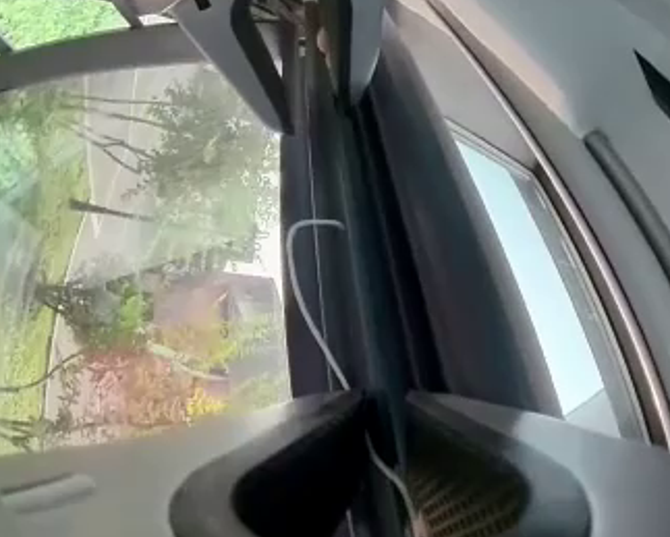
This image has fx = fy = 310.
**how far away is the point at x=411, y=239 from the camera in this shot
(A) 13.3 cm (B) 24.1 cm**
A

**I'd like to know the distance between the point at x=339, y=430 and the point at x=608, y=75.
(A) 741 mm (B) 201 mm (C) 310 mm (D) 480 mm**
A

